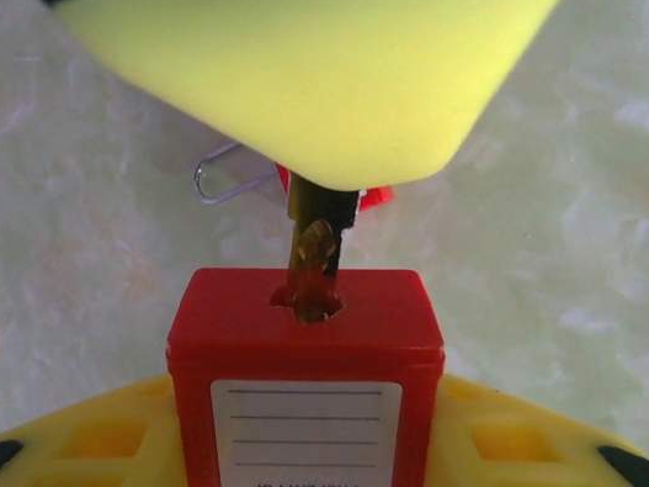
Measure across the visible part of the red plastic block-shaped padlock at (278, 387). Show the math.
True size: about 3.6 cm
Opposite edges: (175, 387), (436, 387)
Apparent size = 436 - 175 = 261 px
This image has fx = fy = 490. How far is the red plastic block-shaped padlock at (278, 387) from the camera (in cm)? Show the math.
Depth = focal length * true size / apparent size = 490 * 3.6 / 261 = 6.8 cm
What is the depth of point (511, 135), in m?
0.213
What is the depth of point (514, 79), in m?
0.212
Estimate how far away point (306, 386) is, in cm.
6.6
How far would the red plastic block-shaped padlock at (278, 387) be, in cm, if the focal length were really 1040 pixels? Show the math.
Depth = focal length * true size / apparent size = 1040 * 3.6 / 261 = 14.3 cm
